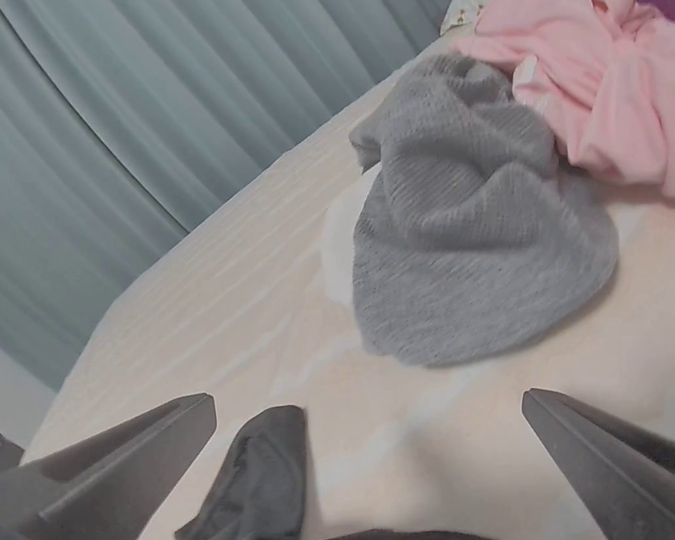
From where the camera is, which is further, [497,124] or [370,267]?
[370,267]

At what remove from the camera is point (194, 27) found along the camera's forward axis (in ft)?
3.231

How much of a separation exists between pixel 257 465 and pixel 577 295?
0.554 ft

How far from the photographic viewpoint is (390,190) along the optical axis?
0.157 metres

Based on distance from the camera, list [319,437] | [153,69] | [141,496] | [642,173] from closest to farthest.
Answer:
[141,496] → [642,173] → [319,437] → [153,69]

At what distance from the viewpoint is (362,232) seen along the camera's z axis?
0.202 meters

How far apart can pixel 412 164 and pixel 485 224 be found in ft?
0.148

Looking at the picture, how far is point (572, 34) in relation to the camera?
0.457ft

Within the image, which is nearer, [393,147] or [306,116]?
[393,147]

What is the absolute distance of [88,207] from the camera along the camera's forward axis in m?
1.283

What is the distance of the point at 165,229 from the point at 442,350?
1.475 metres

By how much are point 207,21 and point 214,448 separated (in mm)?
1314

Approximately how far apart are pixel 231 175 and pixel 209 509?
128.1cm

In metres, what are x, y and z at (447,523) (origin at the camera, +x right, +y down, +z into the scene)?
(0.040, 0.098, 0.111)

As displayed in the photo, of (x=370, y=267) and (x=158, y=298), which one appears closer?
(x=370, y=267)

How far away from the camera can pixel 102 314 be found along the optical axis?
1575 millimetres

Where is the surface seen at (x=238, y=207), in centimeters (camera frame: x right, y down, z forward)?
(-24.9, -15.2, 82.2)

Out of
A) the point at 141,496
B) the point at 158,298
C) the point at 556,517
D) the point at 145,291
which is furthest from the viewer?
the point at 145,291

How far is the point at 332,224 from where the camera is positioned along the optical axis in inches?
10.03

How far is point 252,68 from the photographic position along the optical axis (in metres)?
1.091

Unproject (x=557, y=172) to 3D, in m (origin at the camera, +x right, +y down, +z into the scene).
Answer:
(0.115, -0.049, 0.150)

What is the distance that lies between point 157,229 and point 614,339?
1.555 m

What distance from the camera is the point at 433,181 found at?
0.503 ft
